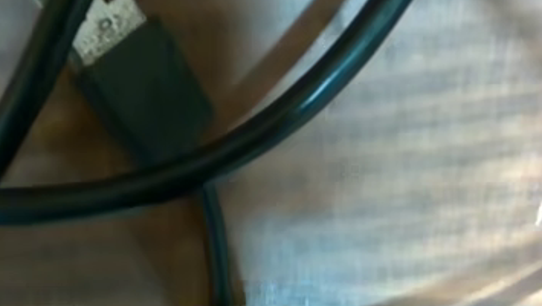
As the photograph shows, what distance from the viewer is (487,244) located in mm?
98

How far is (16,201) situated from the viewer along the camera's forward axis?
0.073 m

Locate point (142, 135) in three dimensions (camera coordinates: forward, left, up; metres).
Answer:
(0.077, 0.020, 0.003)

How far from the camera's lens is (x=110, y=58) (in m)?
0.073

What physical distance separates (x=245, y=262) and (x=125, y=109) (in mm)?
35

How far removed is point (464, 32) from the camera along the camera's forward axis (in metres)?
0.085

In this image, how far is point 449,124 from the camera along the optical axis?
0.090 meters

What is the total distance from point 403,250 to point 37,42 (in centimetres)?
7.3

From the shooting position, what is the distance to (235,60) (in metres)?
0.080

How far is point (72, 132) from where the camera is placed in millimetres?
78

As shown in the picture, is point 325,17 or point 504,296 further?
point 504,296

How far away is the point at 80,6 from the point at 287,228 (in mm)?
50

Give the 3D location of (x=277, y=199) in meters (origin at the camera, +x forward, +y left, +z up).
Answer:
(0.088, -0.001, -0.008)

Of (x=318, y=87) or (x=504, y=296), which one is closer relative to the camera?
(x=318, y=87)

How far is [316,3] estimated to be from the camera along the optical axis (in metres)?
0.080
